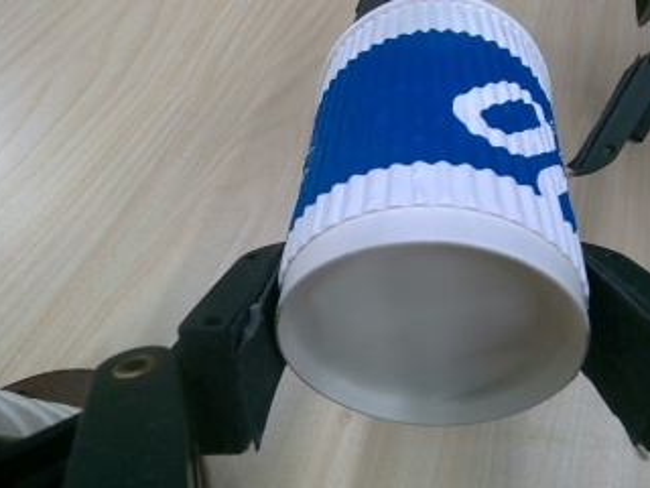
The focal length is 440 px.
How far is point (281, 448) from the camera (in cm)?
17.9
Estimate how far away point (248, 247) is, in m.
0.22
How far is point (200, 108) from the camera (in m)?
0.26
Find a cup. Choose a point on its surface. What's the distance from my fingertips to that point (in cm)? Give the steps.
Where the fingertips would meet: at (423, 273), depth ≈ 11.4 cm
Cup: at (435, 322), depth ≈ 7.6 cm
Forward = object depth - fingertip depth = 7.6 - 11.4 = -3.8 cm
Right of the fingertips ≈ -0.1 cm
Down from the fingertips ≈ 0.6 cm
Straight-line distance = sqrt(forward^2 + right^2 + down^2) = sqrt((-3.8)^2 + (-0.1)^2 + 0.6^2) = 3.8 cm
